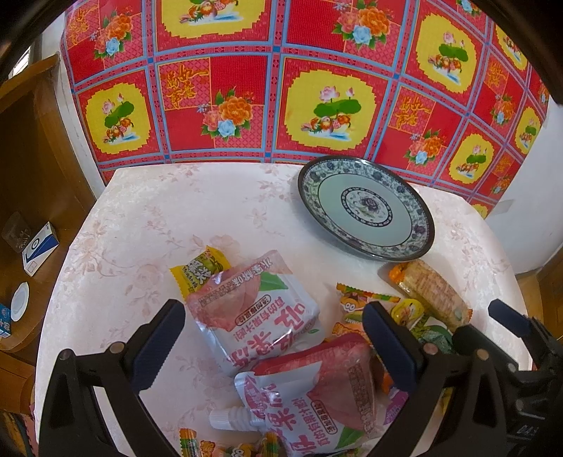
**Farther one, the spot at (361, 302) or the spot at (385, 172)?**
The spot at (385, 172).

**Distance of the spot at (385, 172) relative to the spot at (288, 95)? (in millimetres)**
Approx. 173 mm.

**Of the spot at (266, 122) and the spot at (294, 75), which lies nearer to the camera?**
The spot at (294, 75).

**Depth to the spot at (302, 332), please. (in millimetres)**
Approx. 124 mm.

